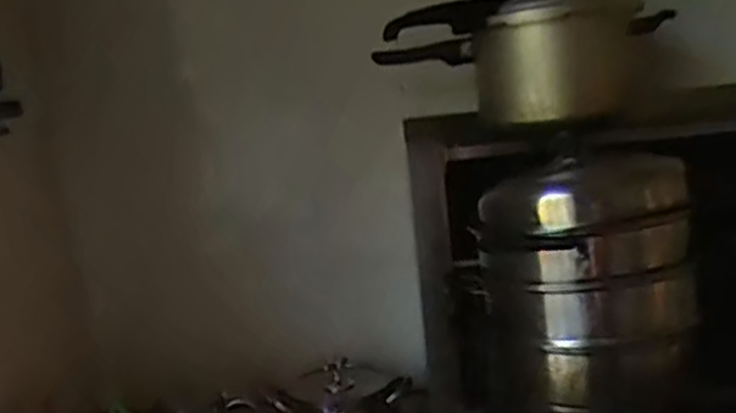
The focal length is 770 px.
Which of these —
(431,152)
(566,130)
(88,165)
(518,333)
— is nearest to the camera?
(518,333)

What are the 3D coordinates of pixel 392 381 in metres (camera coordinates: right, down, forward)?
(0.040, 0.279, 1.214)

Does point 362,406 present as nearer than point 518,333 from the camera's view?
No

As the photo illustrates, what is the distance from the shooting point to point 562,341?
86.8 cm

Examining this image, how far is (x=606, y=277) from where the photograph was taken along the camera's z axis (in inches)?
33.01

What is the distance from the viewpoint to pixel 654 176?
2.905 ft

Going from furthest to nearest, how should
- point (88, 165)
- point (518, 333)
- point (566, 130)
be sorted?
point (88, 165) → point (566, 130) → point (518, 333)

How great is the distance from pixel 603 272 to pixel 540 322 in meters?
0.10

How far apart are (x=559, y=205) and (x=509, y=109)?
0.744 ft

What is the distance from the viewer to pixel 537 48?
1005 millimetres

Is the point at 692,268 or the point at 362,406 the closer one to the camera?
the point at 692,268

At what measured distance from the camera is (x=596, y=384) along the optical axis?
883 millimetres

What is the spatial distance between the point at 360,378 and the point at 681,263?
55.0cm

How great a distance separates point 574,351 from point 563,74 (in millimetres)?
440

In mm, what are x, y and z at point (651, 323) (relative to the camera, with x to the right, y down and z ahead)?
(333, 138, 908)

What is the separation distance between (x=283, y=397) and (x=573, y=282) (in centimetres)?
52.7

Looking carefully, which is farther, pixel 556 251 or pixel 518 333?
pixel 518 333

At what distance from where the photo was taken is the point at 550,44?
3.330ft

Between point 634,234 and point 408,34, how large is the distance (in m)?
0.40

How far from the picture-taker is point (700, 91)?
1354 mm

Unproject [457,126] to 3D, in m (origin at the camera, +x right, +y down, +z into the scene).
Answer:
(0.146, -0.131, 1.259)

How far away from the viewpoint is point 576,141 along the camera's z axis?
1.02 m

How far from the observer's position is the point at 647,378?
894 millimetres
